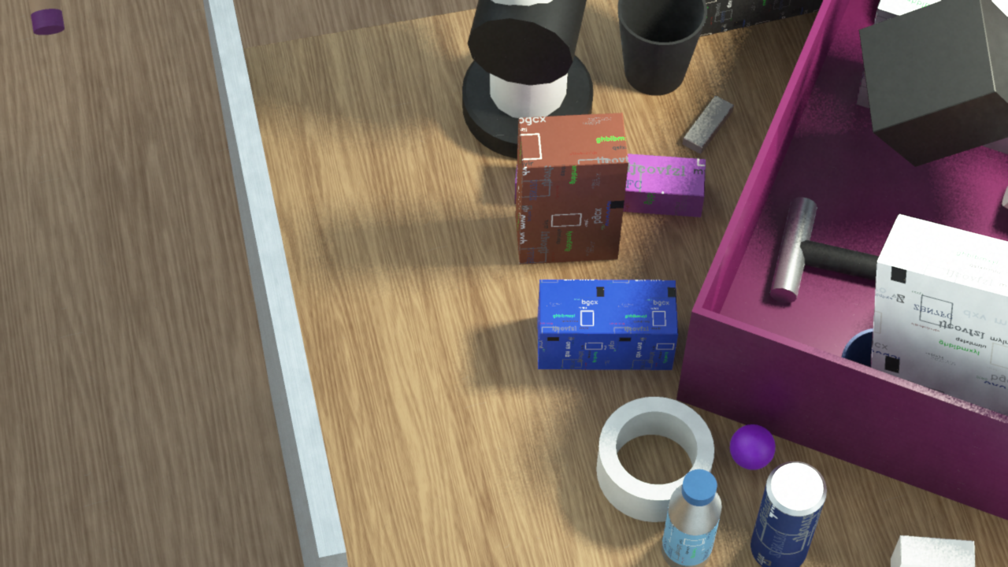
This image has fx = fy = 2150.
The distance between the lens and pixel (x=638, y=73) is 7.3 feet.
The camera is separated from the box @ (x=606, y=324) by 6.7 feet.
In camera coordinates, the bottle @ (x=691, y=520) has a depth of 6.2 feet.
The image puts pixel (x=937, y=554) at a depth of 6.4 feet.
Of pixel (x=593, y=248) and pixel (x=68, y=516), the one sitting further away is pixel (x=68, y=516).
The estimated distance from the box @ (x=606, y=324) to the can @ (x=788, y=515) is 0.9 feet.
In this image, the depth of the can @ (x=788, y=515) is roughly 6.2 feet.
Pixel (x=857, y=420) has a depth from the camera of 6.5 feet.
